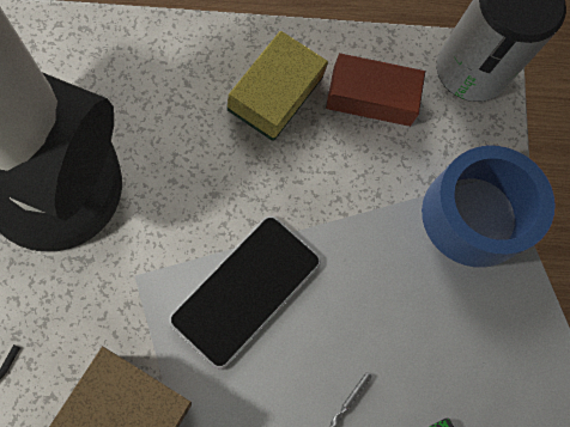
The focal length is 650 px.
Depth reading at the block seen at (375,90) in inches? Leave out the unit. 25.3
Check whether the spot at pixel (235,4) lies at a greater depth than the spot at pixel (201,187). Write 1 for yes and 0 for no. 1
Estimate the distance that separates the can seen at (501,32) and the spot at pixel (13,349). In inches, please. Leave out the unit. 19.5
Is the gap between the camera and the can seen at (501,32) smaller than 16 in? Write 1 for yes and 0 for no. 0
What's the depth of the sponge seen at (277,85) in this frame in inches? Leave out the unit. 24.8
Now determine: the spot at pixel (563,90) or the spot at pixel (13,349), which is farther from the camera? spot at pixel (563,90)
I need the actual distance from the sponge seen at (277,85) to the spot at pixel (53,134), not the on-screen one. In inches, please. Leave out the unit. 9.7
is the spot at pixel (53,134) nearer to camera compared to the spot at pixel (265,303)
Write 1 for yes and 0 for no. 1
